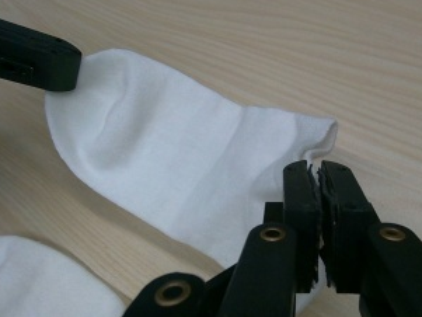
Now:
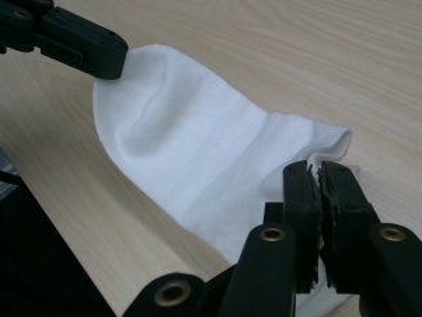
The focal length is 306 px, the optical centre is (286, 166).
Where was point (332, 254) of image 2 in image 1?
on the gripper
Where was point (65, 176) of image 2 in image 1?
out of view
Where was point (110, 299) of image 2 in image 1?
out of view
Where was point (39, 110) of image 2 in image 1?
out of view
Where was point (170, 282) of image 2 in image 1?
on the gripper
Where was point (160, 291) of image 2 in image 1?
on the gripper
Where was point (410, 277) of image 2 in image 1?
on the gripper
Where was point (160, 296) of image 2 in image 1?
on the gripper
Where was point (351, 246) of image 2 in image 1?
on the gripper
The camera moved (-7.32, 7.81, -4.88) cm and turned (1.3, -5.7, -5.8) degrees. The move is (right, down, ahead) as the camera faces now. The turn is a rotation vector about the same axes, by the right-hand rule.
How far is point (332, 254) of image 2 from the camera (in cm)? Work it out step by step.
In image 1: it moves with the camera, so can't triangulate
Estimated depth: about 7.7 cm
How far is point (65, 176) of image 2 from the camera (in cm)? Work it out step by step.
In image 1: out of view, so can't triangulate
Estimated depth: about 22.4 cm
